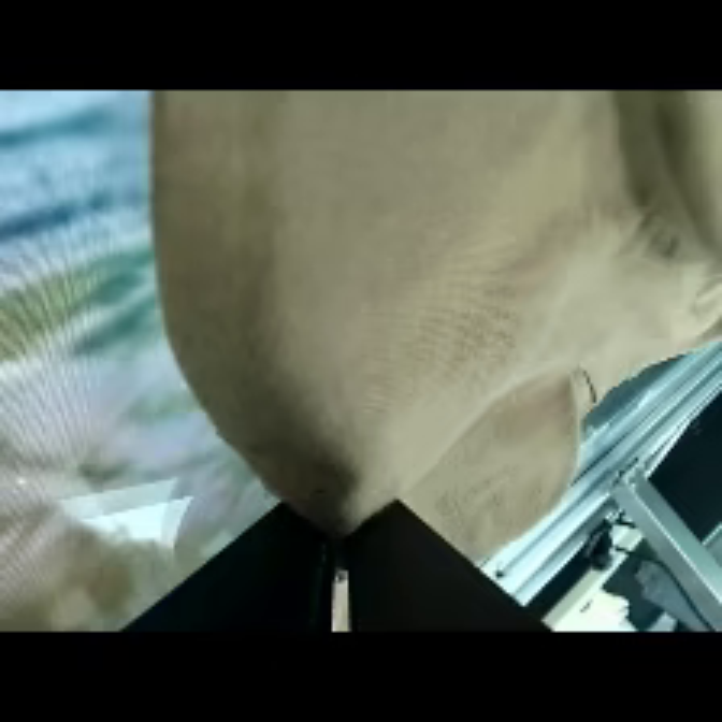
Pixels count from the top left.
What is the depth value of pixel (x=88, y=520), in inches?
7.5 in.
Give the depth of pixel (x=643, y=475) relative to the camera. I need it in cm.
55.1 cm.
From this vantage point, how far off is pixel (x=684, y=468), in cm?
66.5 cm.
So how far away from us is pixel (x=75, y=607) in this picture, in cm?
21.4 cm.
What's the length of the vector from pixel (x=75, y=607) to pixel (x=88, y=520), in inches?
1.5 in.
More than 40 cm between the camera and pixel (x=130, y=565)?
No.
